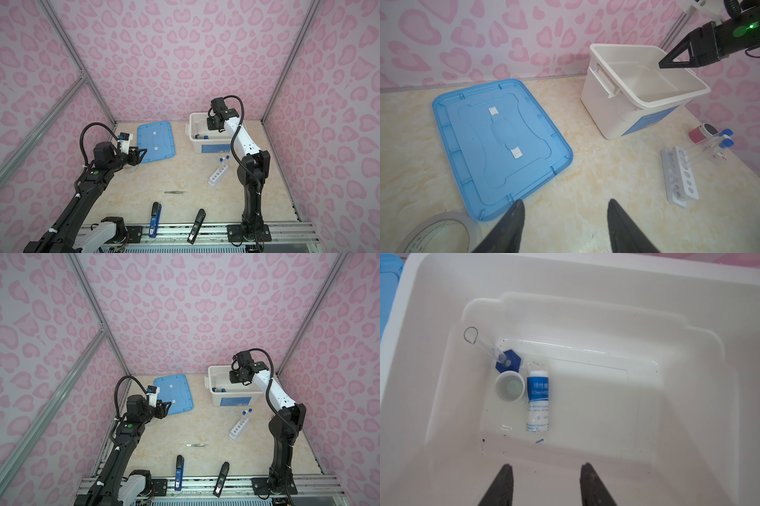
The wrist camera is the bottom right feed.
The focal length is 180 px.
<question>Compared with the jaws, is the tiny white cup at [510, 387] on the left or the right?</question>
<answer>Left.</answer>
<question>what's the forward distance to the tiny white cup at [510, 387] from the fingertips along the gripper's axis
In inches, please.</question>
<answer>~7.0 inches.</answer>
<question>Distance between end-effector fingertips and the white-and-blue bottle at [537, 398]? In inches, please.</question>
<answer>~6.8 inches.</answer>
